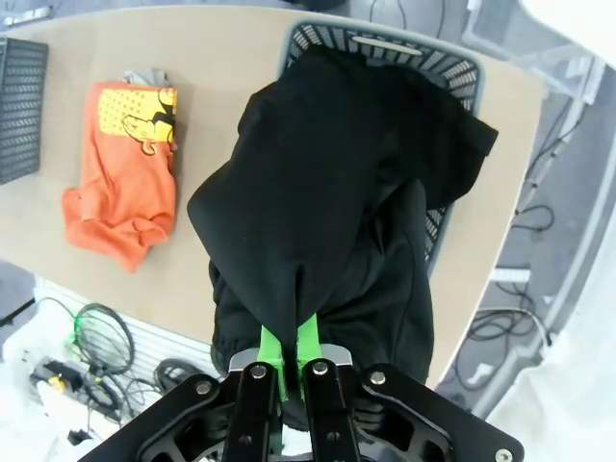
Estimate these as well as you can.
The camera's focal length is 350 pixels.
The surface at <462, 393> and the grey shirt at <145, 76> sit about one hundred ninety-nine centimetres from each other.
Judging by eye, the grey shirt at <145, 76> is forty-six centimetres from the camera.
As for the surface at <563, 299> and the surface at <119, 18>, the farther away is the surface at <563, 299>.
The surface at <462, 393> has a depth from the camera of one hundred sixty-nine centimetres.
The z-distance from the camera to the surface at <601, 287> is one hundred eighteen centimetres.
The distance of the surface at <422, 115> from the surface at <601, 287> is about one hundred fifty centimetres.
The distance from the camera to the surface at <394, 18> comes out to one hundred fifteen centimetres.
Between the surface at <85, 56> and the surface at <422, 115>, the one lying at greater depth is the surface at <85, 56>.
